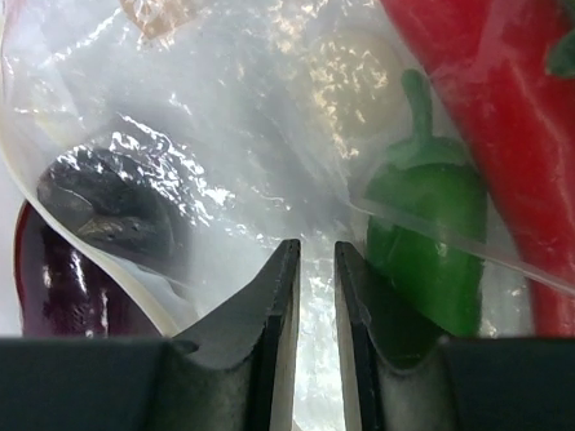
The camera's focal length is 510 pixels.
If you stretched a string from point (443, 94) straight to point (207, 296), how long would it be?
Options: 0.05 m | 0.11 m
Answer: 0.11 m
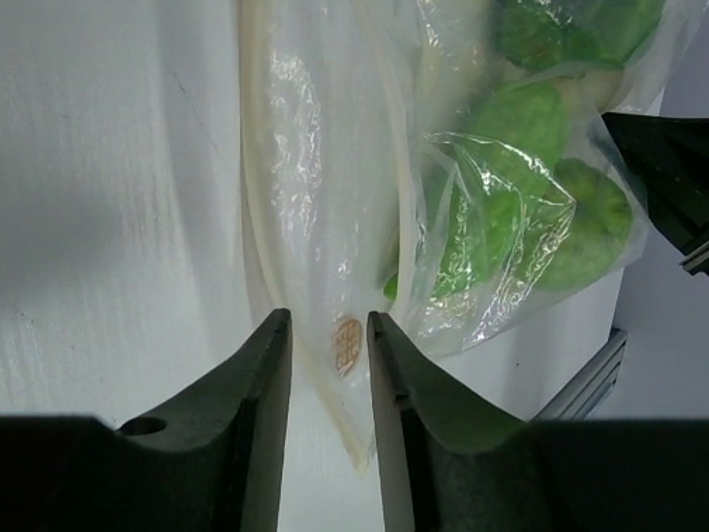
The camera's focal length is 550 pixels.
If you stretched a string from point (200, 225) straight to point (223, 75), how long would it be?
Options: 0.03 m | 0.05 m
Answer: 0.05 m
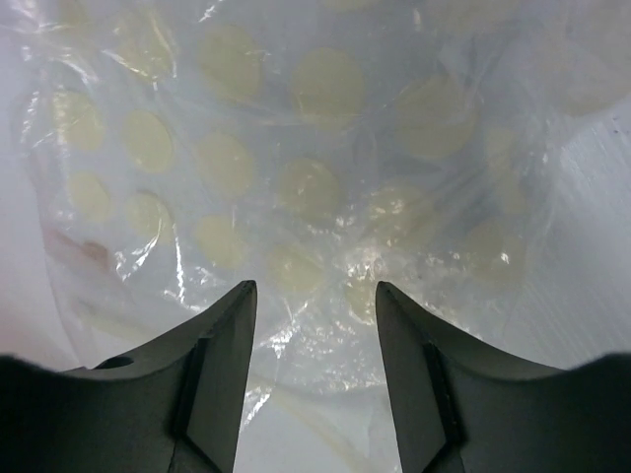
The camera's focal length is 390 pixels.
If you stretched a string from point (504, 51) straight to point (278, 394), how long would it be?
Options: 0.21 m | 0.35 m
Answer: 0.21 m
